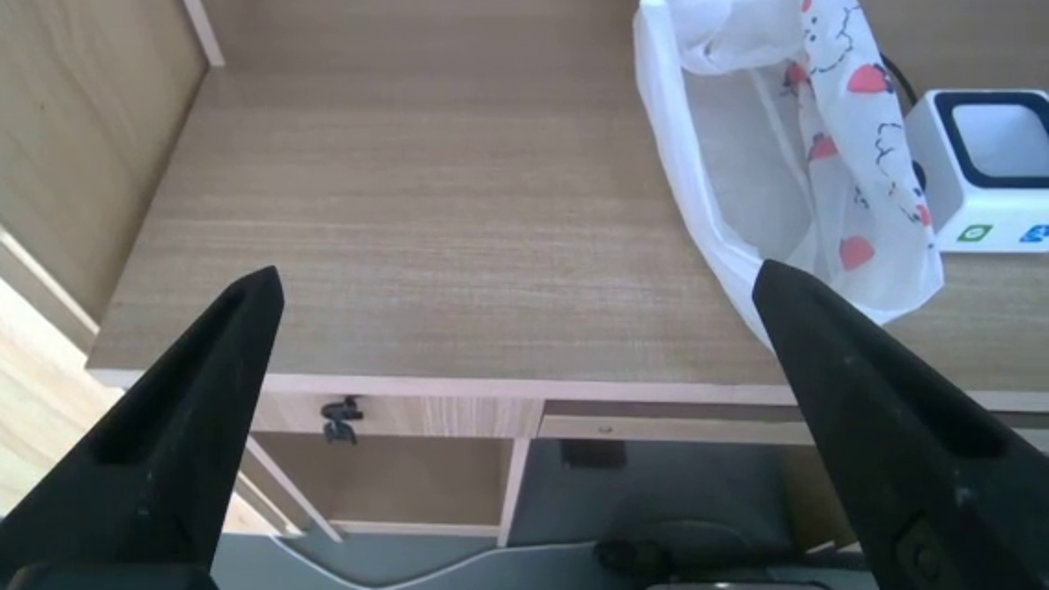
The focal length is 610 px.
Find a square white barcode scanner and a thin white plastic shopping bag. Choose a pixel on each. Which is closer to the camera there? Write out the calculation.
Square white barcode scanner: pixel (978, 131), depth ≈ 46.0 cm
Thin white plastic shopping bag: pixel (760, 72), depth ≈ 57.0 cm
Depths: 46.0 < 57.0
Closer to the camera: square white barcode scanner
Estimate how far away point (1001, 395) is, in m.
0.42
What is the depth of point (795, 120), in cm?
54.1
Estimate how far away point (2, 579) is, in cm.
6.7
